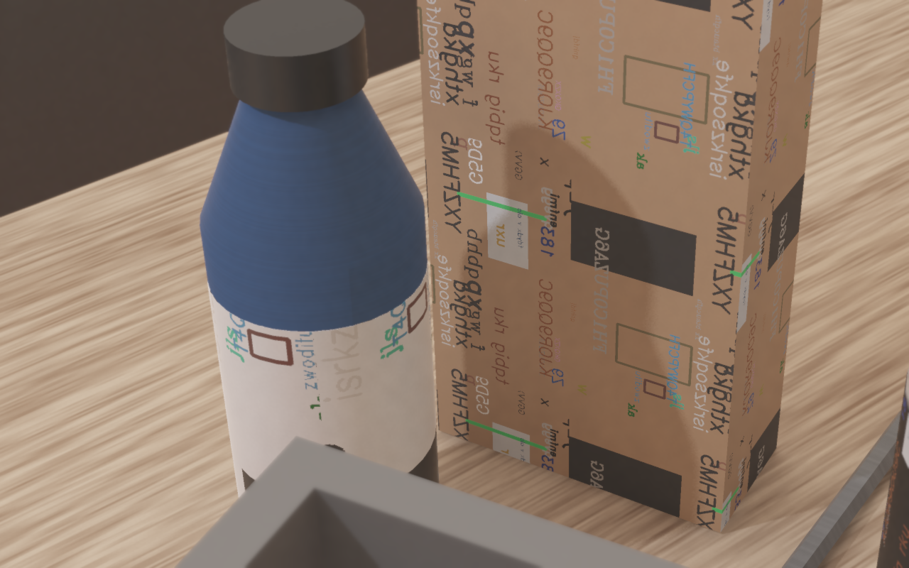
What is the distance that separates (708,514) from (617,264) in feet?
0.251

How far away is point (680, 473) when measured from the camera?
0.434m

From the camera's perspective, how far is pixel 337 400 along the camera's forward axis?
375 mm

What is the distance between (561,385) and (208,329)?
135mm

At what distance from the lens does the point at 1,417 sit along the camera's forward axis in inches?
19.25

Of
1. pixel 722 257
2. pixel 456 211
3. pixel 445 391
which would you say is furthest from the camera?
pixel 445 391

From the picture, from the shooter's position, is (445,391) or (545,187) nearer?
(545,187)

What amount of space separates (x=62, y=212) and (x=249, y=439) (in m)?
0.221

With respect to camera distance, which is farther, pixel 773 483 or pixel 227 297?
pixel 773 483

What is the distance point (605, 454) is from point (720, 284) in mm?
72

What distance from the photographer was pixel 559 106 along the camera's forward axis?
39.3 centimetres

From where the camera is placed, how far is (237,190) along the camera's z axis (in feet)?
1.171

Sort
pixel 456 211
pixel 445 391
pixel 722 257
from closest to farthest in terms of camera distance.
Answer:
pixel 722 257 < pixel 456 211 < pixel 445 391

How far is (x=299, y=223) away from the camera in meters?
0.353

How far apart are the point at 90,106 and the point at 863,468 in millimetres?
393

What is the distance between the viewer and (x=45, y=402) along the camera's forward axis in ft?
1.621

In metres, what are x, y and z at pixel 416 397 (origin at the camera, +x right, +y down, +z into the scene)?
(-0.009, 0.027, 0.390)

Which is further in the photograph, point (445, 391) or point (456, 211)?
point (445, 391)

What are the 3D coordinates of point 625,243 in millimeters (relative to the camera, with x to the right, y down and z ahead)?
(42, -10, 404)

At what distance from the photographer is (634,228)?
0.400m

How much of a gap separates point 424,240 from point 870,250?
22.4 cm

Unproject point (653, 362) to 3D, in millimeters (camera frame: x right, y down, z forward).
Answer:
(51, 20, 419)

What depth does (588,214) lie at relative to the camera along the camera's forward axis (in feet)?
1.329
